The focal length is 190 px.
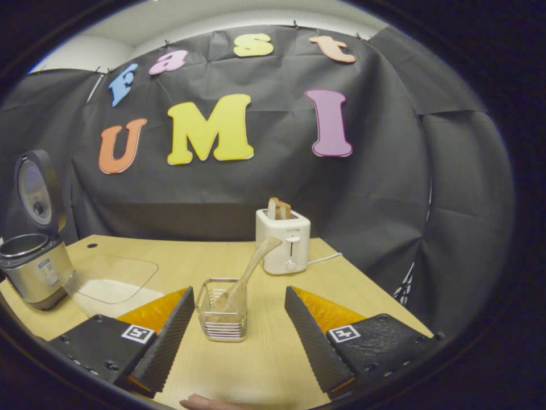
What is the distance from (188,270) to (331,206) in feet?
1.793

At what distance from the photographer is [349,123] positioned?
1.945 ft

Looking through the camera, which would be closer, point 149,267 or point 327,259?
point 149,267

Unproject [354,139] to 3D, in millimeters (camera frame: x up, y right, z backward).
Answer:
(271, 309, -607)

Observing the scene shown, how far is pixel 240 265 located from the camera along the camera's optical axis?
518mm

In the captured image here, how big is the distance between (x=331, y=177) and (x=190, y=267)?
0.575 metres

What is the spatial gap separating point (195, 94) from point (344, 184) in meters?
0.723

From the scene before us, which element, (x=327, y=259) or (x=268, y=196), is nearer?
(x=327, y=259)

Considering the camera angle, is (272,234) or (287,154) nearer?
(272,234)

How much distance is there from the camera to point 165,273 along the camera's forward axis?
0.422 m

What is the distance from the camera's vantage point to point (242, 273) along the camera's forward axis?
1.522ft

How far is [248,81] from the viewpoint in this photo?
611mm

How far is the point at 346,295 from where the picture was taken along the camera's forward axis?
1.178ft

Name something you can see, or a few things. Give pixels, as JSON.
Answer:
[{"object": "wooden spoon", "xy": [248, 273]}, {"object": "wire chopstick holder", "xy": [221, 310]}]

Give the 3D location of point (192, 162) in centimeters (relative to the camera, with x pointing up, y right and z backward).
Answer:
(19.5, -29.9, -65.8)

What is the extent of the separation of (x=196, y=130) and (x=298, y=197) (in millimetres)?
488

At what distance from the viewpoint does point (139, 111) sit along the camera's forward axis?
0.639m

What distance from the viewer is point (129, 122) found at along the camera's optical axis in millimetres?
640
